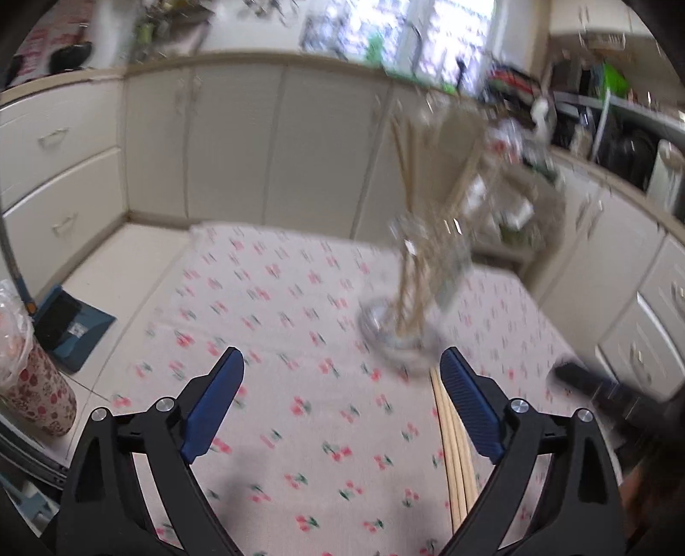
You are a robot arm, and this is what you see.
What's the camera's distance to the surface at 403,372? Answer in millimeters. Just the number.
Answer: 219
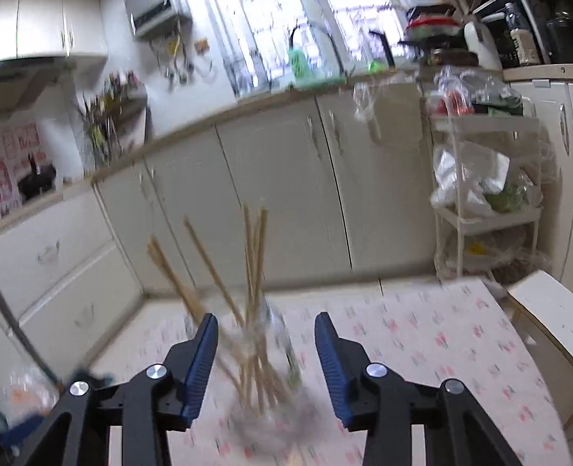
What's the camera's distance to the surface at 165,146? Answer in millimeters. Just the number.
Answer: 967
